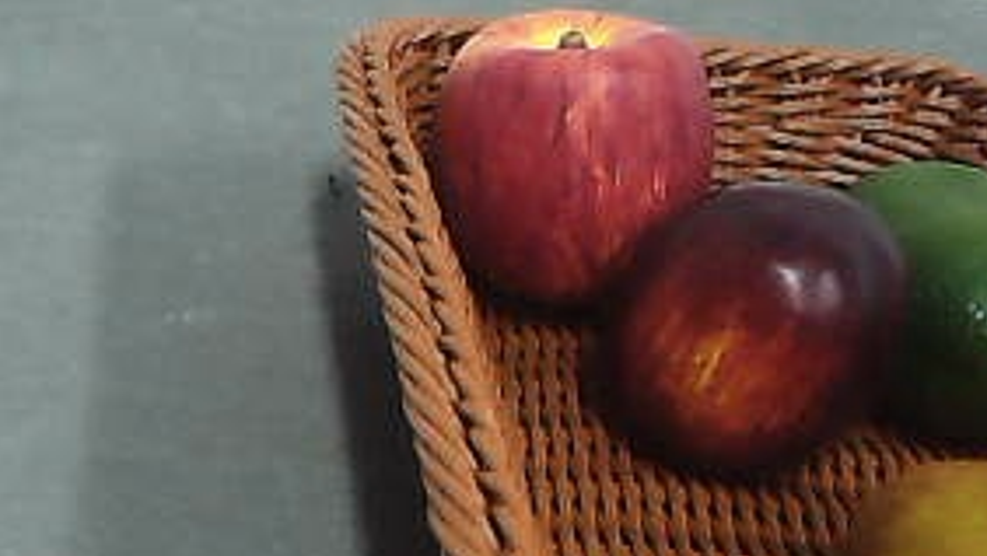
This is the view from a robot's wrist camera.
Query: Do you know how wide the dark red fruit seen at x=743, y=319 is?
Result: 58 millimetres
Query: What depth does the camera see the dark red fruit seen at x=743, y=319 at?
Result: 327 millimetres
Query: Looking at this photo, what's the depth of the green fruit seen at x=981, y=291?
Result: 352 millimetres
